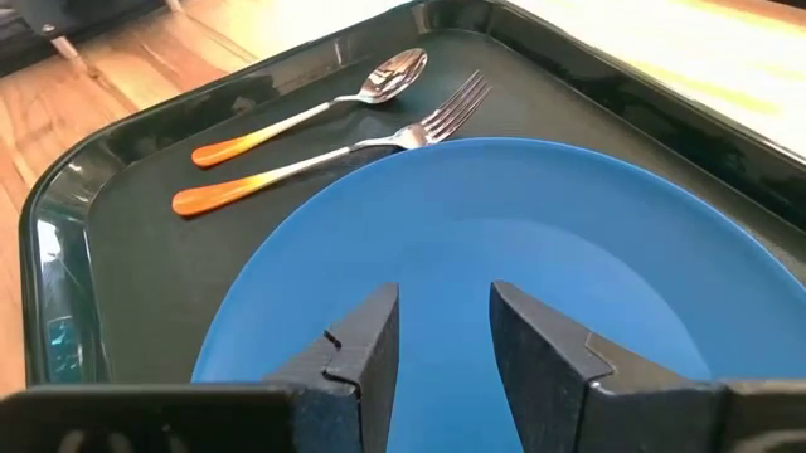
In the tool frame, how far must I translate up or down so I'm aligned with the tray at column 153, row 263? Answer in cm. Down by 4.3 centimetres
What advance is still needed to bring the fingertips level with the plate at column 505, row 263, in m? About 0.088 metres
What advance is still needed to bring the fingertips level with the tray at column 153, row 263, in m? About 0.109 metres
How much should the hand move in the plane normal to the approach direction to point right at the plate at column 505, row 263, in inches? Right by 1.5 inches / down by 1.3 inches
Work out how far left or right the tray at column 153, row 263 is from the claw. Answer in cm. Left by 15.5 centimetres
